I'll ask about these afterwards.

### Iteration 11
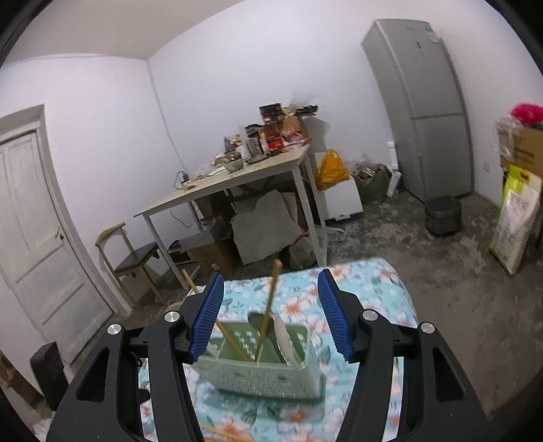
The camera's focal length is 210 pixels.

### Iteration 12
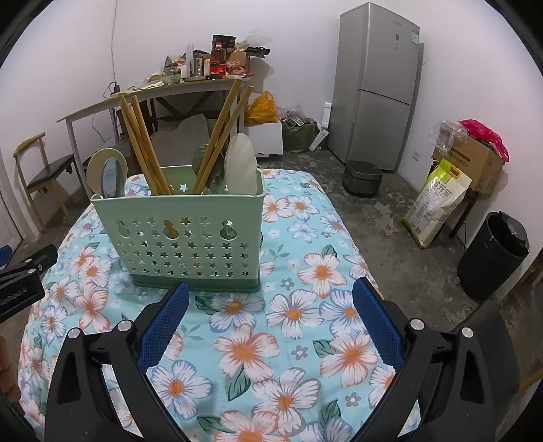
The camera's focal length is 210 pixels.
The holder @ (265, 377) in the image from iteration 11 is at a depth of twenty centimetres.
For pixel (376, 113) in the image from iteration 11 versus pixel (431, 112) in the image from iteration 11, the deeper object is pixel (376, 113) in the image from iteration 11.
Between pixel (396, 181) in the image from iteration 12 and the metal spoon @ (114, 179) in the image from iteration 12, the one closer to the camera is the metal spoon @ (114, 179) in the image from iteration 12.
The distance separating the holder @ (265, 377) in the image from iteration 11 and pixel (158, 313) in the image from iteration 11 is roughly one hundred fifty-one centimetres.
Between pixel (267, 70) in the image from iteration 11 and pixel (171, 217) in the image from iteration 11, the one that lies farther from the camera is pixel (171, 217) in the image from iteration 11.
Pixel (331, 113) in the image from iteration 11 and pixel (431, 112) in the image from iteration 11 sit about one hundred two centimetres from each other.
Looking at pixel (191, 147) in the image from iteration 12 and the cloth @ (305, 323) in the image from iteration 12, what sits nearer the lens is the cloth @ (305, 323) in the image from iteration 12.
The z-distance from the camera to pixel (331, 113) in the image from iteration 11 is one hundred eighty-three centimetres.
